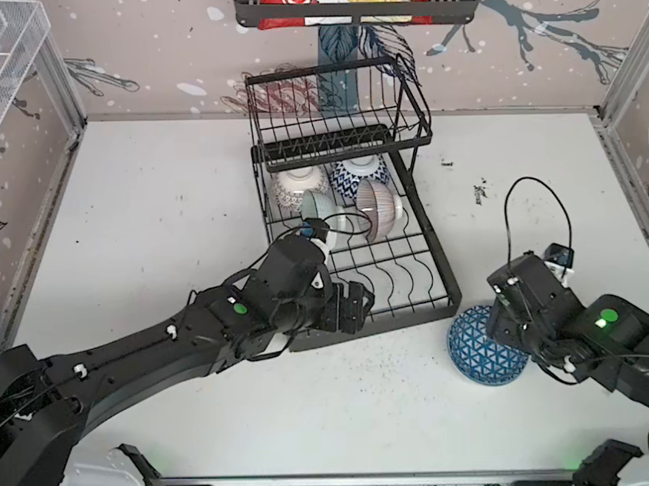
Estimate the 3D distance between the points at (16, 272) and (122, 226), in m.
0.210
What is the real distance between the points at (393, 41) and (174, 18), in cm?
43.9
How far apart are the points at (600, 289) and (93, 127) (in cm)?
106.1
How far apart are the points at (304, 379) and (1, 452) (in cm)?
51.5
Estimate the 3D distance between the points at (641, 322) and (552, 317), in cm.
8.5
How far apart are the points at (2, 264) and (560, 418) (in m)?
0.970
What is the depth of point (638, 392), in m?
0.526
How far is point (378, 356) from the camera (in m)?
0.890
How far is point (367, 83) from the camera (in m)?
1.166
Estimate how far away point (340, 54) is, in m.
1.169
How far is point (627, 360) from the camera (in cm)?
52.4
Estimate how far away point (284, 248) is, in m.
0.643
